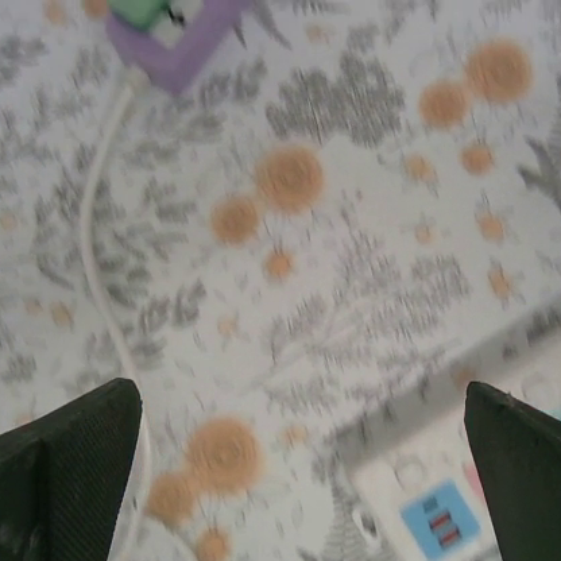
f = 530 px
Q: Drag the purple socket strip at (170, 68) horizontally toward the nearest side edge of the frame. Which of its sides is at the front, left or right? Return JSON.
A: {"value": "left"}
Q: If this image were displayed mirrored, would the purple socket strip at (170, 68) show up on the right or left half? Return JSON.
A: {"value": "right"}
